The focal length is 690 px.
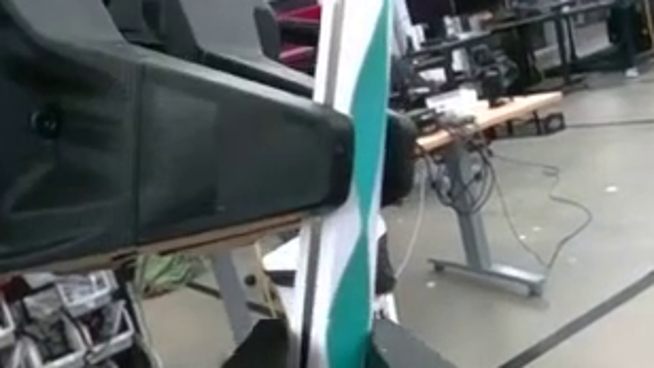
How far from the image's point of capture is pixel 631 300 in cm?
268.7

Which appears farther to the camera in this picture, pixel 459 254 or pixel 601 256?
pixel 459 254

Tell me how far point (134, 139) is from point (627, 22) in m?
6.40

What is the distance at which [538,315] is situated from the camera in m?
2.76

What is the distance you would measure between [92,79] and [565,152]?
17.302 ft

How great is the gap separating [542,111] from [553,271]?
2.319 ft

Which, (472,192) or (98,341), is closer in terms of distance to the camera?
(98,341)

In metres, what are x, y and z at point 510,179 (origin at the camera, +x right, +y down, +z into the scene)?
(1.220, -0.020, 4.769)

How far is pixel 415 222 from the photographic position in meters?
4.25

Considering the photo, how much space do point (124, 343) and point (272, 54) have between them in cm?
217.7

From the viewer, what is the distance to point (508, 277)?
120.72 inches

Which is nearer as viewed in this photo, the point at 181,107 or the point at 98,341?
the point at 181,107

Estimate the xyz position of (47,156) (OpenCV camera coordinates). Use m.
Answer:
(-0.051, -0.005, 0.120)

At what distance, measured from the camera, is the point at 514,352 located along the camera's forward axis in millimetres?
2522

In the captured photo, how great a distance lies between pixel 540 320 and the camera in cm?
271.4

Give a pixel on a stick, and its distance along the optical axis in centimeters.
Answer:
(366, 162), 9.7 centimeters

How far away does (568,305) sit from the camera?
278.1 cm

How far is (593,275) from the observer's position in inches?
118.25
